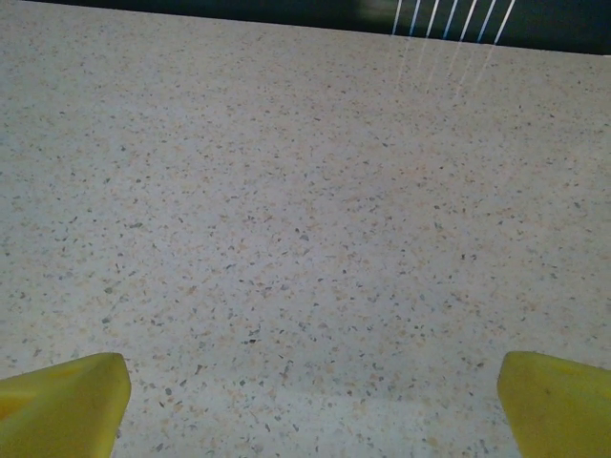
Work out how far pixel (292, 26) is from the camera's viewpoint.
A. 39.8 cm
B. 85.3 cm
A. 39.8 cm
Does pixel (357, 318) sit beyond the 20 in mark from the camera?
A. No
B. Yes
A. No
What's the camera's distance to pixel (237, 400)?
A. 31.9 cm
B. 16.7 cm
B. 16.7 cm
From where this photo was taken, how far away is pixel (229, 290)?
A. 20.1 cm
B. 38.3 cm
A. 20.1 cm
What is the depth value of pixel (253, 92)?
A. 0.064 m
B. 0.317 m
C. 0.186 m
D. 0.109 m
B. 0.317 m
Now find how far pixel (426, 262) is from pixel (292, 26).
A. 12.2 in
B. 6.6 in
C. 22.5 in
A. 12.2 in
